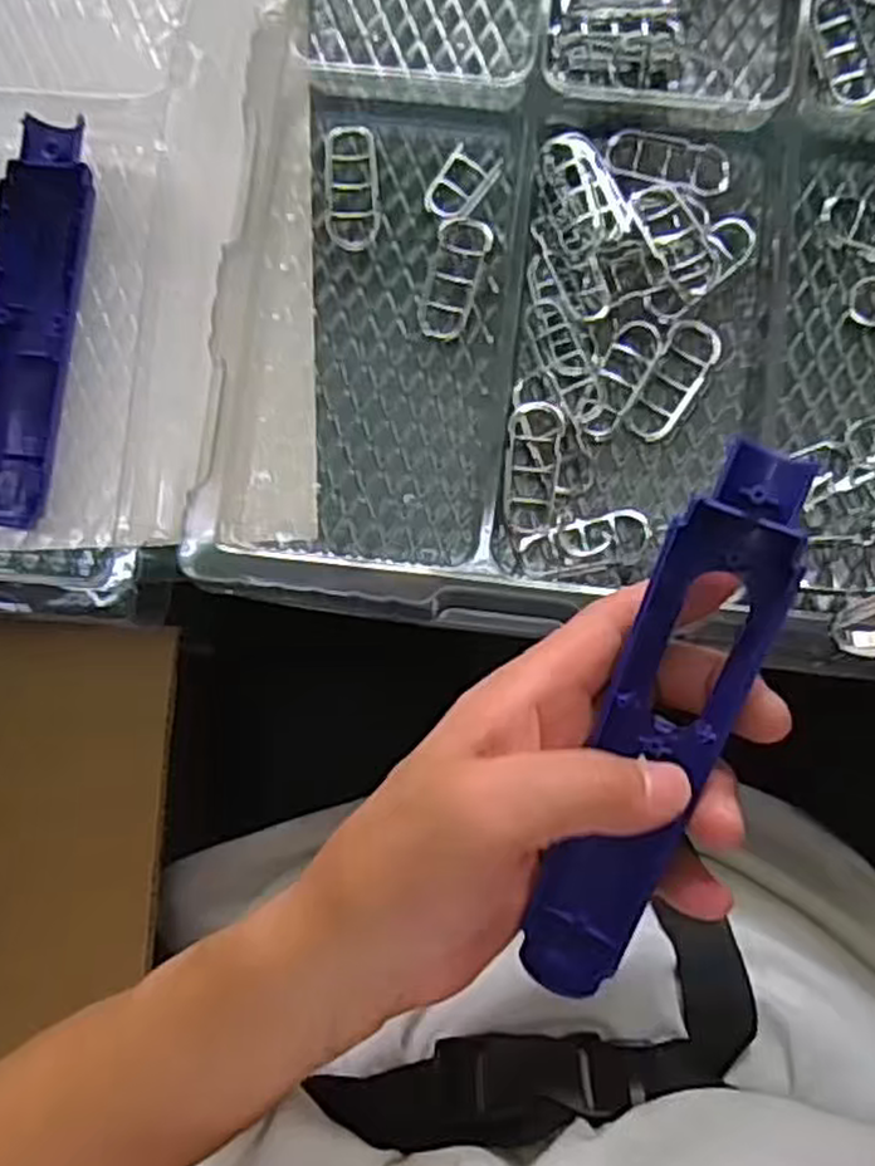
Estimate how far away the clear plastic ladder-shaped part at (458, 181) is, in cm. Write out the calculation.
Edges: (425, 211), (501, 158)
Actual span ≈ 3.9 cm
Apparent span = sqrt((501 - 425)^2 + (211 - 158)^2) = 93 px
Focal length ≈ 910 px
Depth = focal length * actual span / apparent span = 910 * 3.9 / 93 = 38.2 cm
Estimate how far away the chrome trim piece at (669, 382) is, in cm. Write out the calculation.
Edges: (704, 323), (646, 444)
Actual span ≈ 5.5 cm
Apparent span = sqrt((704 - 646)^2 + (444 - 323)^2) = 134 px
Depth = focal length * actual span / apparent span = 910 * 5.5 / 134 = 37.4 cm
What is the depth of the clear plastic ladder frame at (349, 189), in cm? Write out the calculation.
Edges: (353, 125), (352, 253)
Actual span ≈ 5.4 cm
Apparent span = sqrt((353 - 352)^2 + (253 - 125)^2) = 128 px
Depth = focal length * actual span / apparent span = 910 * 5.4 / 128 = 38.4 cm
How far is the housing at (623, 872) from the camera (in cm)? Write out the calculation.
Edges: (774, 453), (562, 997)
Actual span ≈ 17.8 cm
Apparent span = sqrt((774 - 562)^2 + (997 - 453)^2) = 584 px
Depth = focal length * actual span / apparent span = 910 * 17.8 / 584 = 27.7 cm
